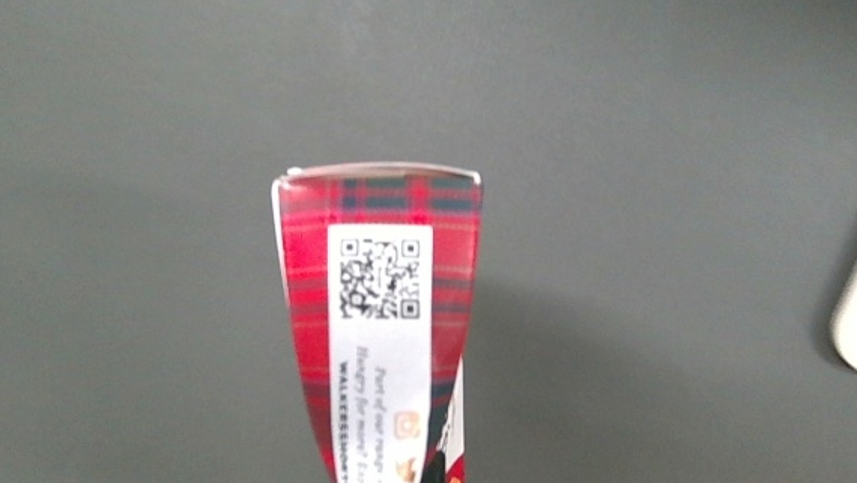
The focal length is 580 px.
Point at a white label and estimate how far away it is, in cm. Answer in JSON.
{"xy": [378, 264], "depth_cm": 10.4}
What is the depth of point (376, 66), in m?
0.408
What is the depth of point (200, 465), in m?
0.476
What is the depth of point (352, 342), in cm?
10.6
